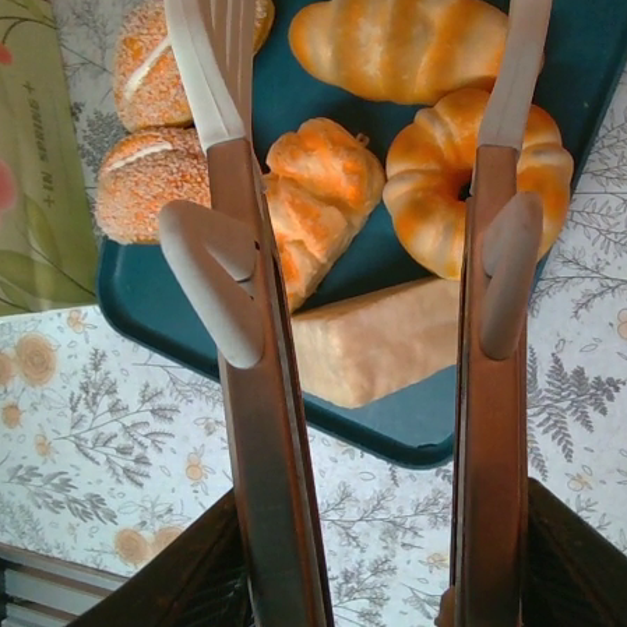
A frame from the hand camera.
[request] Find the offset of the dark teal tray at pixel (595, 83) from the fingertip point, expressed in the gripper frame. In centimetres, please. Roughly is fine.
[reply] 11 right / 6 up / 23 forward
